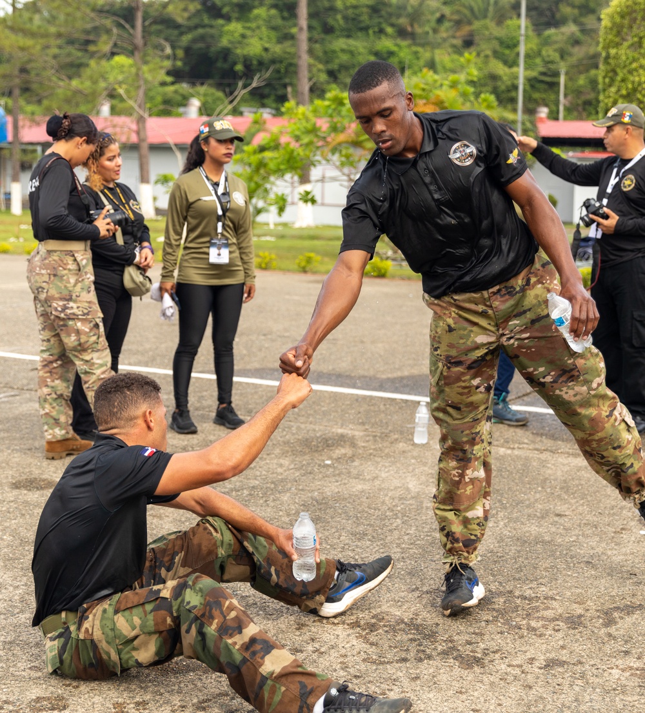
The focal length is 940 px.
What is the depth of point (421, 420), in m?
6.27
